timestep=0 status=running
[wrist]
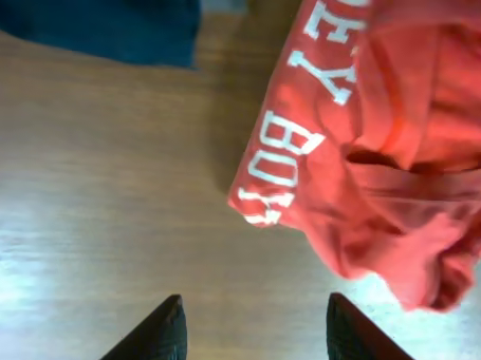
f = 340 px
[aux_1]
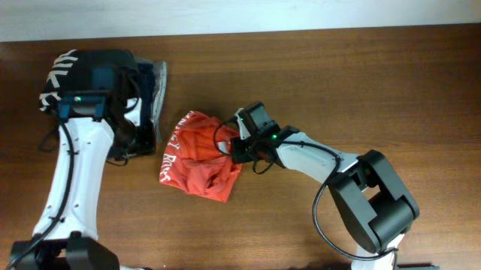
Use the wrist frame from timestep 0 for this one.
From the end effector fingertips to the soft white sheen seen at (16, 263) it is 0.25 meters.
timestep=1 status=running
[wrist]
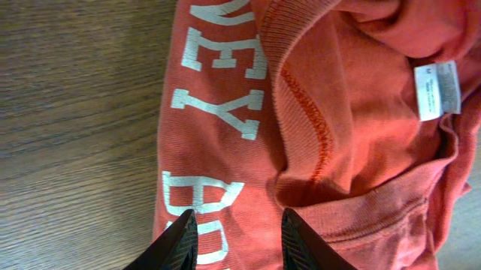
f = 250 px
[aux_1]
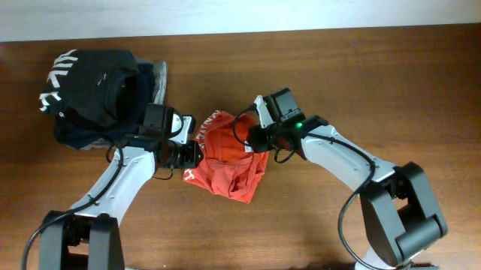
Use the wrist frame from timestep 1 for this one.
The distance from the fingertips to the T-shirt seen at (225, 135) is 0.04 meters.
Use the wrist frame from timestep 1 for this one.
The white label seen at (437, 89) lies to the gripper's right.
